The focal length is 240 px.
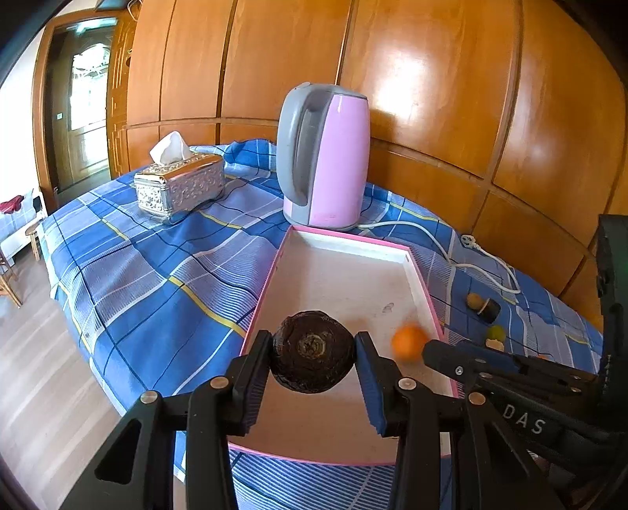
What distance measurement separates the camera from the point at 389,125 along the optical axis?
442mm

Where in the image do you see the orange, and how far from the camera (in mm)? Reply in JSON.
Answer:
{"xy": [410, 340], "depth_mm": 207}

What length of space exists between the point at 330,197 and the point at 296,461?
342 millimetres

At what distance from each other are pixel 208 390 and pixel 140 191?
1.504ft

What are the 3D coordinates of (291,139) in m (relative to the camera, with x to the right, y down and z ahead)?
(-0.024, -0.167, 0.266)

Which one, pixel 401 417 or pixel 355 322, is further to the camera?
pixel 355 322

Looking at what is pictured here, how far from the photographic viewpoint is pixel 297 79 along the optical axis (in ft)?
1.498

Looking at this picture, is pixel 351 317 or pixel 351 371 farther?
pixel 351 317

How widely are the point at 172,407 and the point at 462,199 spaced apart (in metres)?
0.592

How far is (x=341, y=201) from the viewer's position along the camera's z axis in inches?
14.64

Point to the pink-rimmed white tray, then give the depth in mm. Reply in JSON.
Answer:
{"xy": [274, 270], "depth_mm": 277}

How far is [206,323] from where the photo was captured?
22.8cm

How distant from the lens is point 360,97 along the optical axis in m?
0.279

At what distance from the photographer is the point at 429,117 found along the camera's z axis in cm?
39.1

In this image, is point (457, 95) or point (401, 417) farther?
point (457, 95)

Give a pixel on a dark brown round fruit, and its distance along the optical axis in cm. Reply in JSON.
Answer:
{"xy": [311, 362], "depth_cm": 10.0}

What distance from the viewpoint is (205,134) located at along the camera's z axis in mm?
650

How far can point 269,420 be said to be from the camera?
0.162m

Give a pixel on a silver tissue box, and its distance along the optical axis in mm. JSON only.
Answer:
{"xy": [181, 186], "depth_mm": 365}

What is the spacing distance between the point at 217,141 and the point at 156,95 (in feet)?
1.455

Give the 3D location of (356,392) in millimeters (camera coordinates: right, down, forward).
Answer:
(39, 105, 192)
